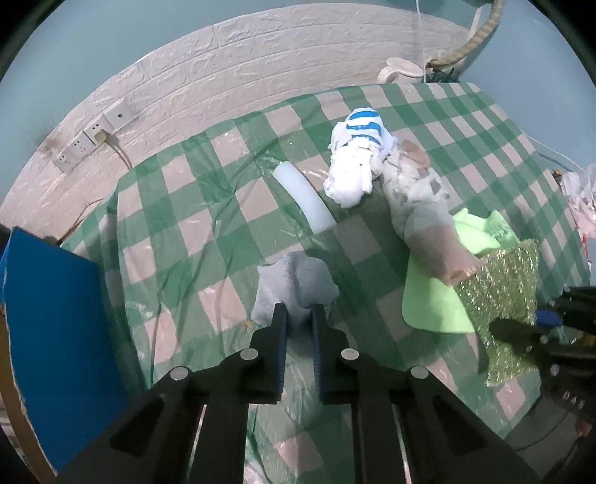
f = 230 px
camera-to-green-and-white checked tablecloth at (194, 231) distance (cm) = 17.6
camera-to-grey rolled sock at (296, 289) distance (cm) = 12.4
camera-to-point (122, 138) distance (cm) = 47.6
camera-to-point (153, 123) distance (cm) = 50.0
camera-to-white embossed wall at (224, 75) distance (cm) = 46.8
